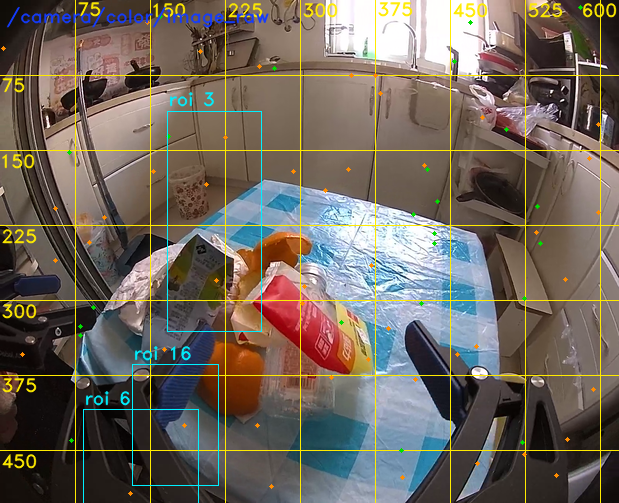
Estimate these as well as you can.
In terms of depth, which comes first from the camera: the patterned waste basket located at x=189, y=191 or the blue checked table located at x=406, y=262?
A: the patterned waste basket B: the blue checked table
B
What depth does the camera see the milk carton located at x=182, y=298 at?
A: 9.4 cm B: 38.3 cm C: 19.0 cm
C
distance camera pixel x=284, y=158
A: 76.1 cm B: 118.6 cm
B
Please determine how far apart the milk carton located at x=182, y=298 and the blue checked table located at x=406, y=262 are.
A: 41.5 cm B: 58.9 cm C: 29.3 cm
C
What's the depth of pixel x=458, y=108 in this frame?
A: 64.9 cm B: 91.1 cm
A
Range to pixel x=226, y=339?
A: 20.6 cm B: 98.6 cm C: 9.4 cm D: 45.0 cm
A
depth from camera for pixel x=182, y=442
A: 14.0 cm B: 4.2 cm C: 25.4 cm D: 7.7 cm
A
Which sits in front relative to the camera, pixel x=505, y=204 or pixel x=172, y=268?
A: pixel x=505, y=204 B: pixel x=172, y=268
B
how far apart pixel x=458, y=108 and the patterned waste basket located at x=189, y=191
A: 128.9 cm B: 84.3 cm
A
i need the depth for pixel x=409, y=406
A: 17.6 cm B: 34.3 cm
A
